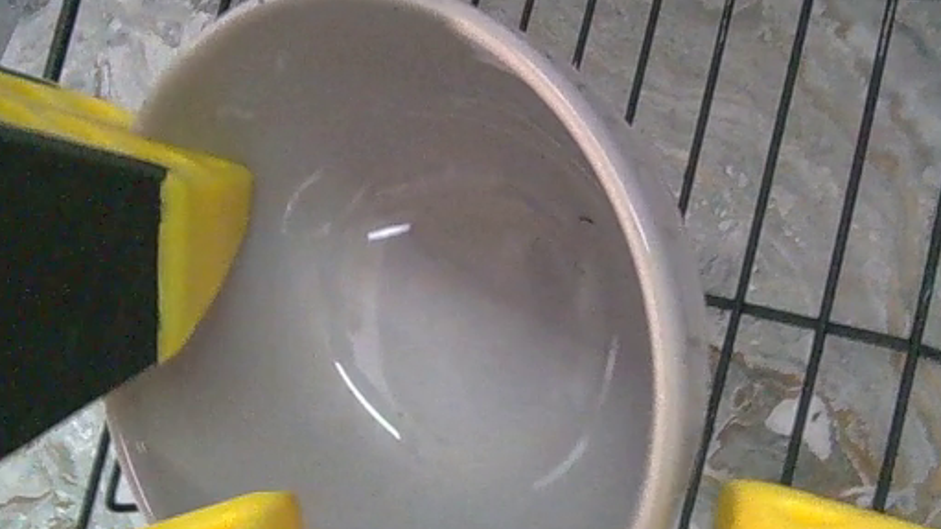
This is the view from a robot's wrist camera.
Q: distance gripper fingertips→the lavender bowl at (461, 358) (centimeters)?
A: 6.5 cm
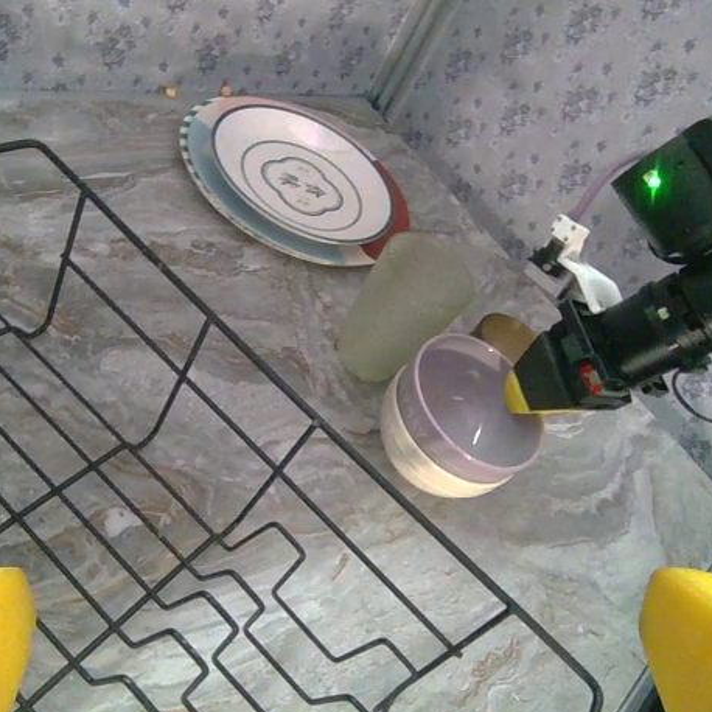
Q: distance gripper fingertips→the cream bowl at (422, 462) (centimeters)?
A: 34.5 cm
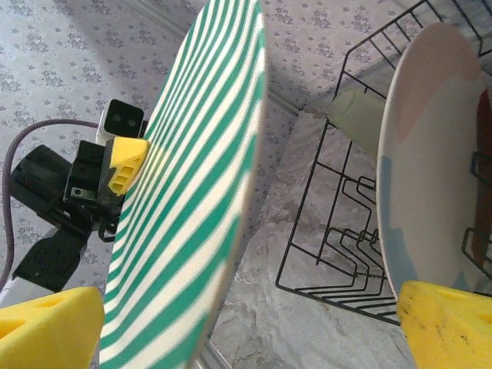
Q: distance gripper fingertips→the plain white plate at (430, 169) (centimeters)?
A: 19.3 cm
